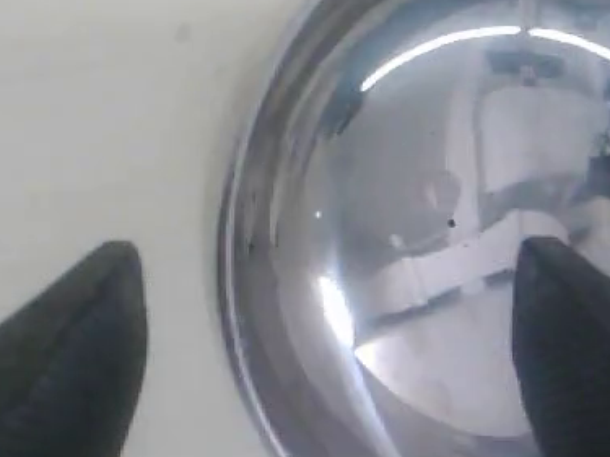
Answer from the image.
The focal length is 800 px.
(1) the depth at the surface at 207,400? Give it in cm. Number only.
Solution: 20.1
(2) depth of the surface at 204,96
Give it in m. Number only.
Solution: 0.190
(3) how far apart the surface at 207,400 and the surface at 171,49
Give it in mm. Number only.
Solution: 85
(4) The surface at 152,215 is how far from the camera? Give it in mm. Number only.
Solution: 191
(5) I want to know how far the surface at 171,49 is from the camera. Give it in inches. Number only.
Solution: 7.4
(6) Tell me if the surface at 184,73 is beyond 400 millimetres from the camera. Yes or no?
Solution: No.
